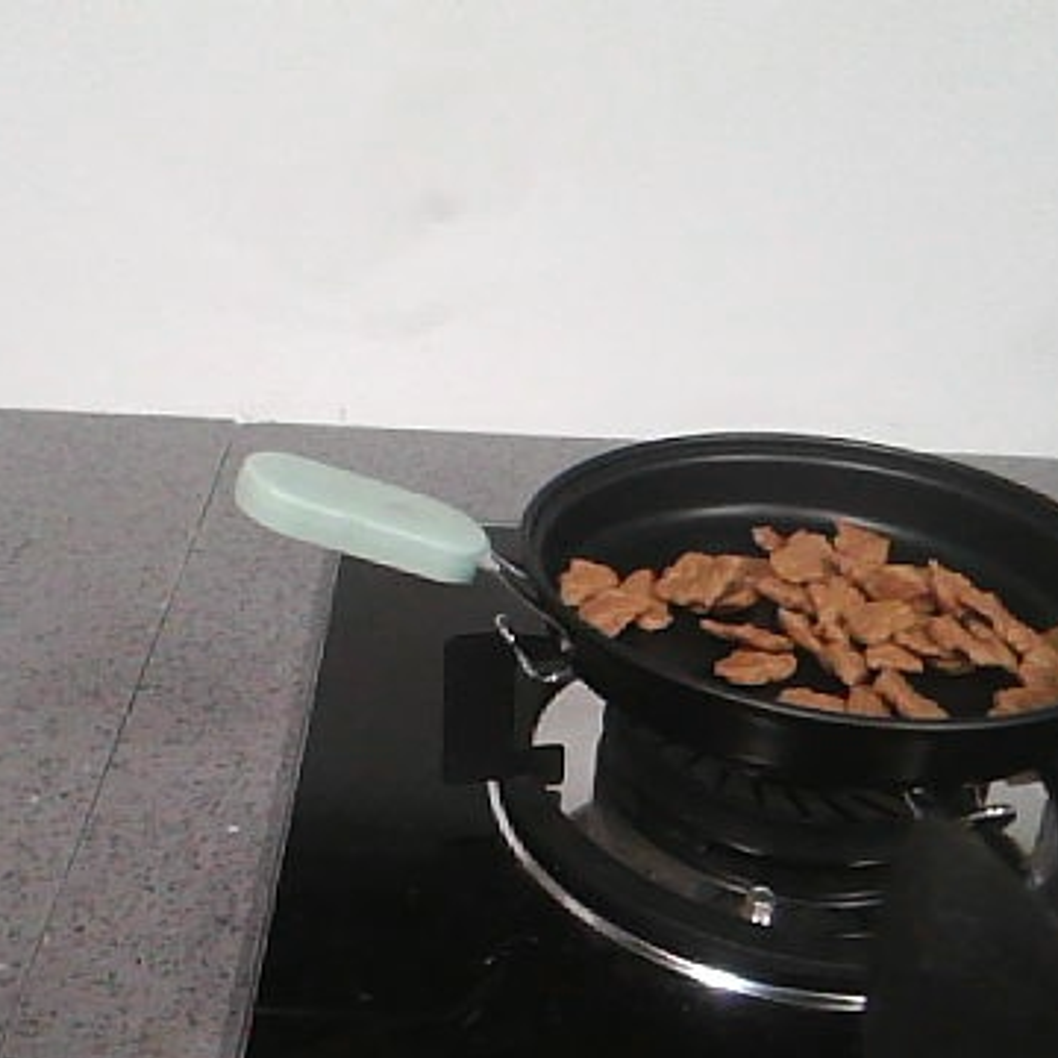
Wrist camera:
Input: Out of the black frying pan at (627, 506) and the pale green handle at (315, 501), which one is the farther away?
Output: black frying pan
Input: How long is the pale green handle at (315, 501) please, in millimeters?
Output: 64
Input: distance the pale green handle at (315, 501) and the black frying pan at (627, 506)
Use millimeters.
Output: 138
